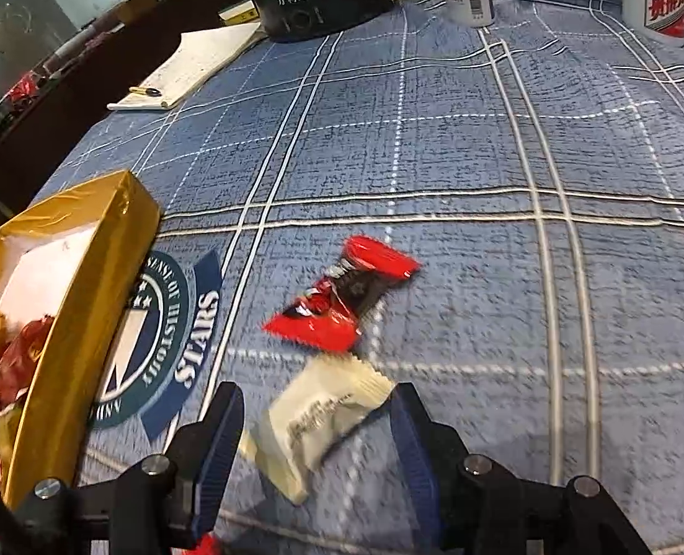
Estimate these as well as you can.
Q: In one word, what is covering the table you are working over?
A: Tablecloth
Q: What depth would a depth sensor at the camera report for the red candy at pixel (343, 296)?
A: 143 mm
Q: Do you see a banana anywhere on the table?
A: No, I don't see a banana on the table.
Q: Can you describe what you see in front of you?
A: I see a table covered with a blue cloth patterned with pale lines, with a cream wrapped piece between my gripper fingers and a red and black wrapped piece just beyond it. A gold-edged box holding some red wrapped items is on the left. Further back there are a notepad with a pen, a black round object and parts of a couple of cans.
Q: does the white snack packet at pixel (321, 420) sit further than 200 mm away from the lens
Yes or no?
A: No
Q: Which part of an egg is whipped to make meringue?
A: The egg white
